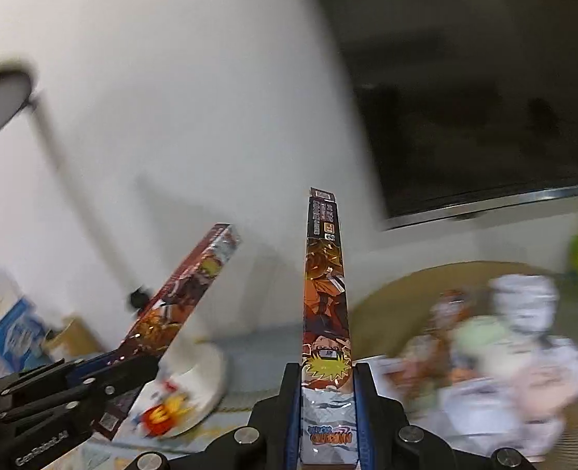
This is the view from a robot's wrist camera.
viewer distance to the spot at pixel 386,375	211 millimetres
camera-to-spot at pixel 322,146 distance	313 millimetres
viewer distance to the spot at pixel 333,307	125 millimetres
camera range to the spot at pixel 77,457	310 millimetres
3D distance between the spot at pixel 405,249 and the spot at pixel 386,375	171 millimetres
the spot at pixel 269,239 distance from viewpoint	373 millimetres
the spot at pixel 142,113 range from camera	330 millimetres
